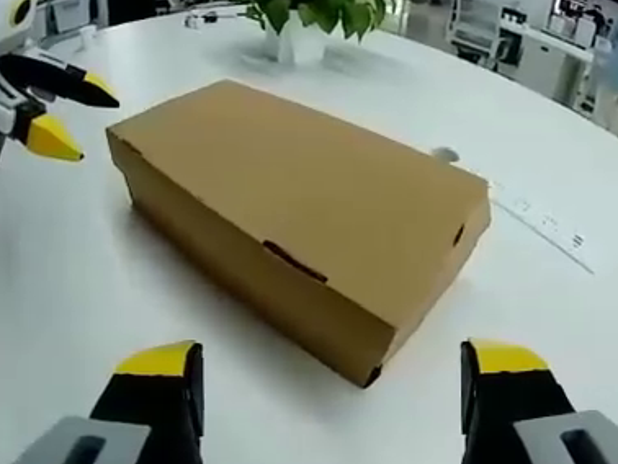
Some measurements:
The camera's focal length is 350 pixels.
Query: Along the viewing direction, how far away is the closed brown cardboard shoe box near (296, 218)?
Result: Approximately 195 mm
Query: What's the front-to-back distance from point (363, 252) to point (512, 172), relative to the camera?
Result: Approximately 237 mm
Query: Estimate, in the real 3D scene, the distance from point (381, 203) to point (159, 180).
Result: Approximately 159 mm
Query: Which is the far one, point (381, 203) or point (53, 203)?
Result: Point (53, 203)
